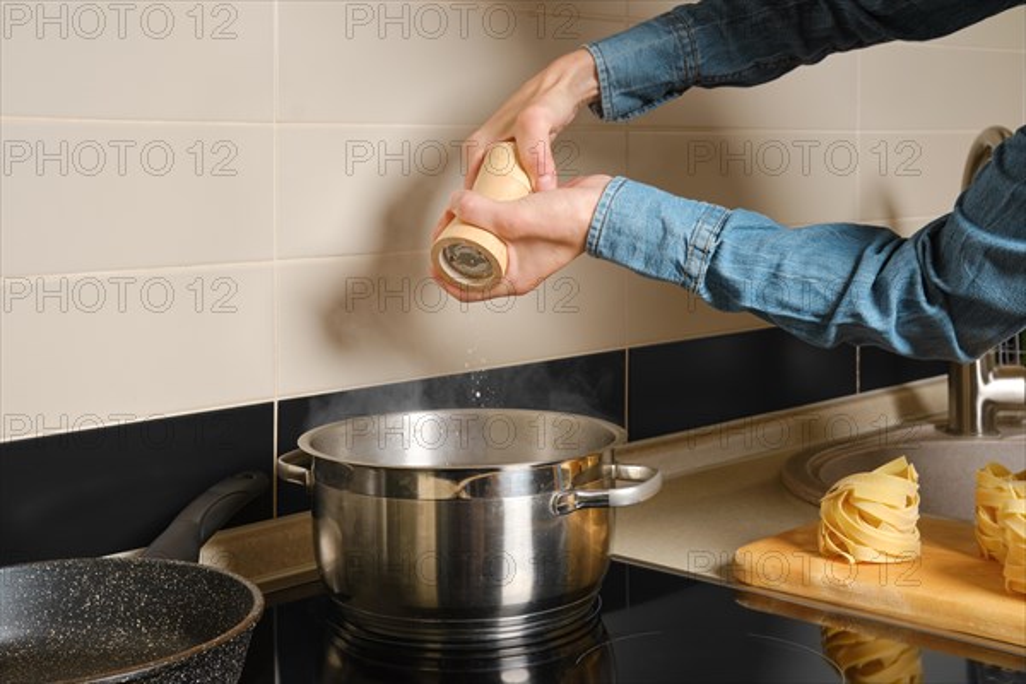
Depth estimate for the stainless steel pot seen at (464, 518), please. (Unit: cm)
~167.8 cm.

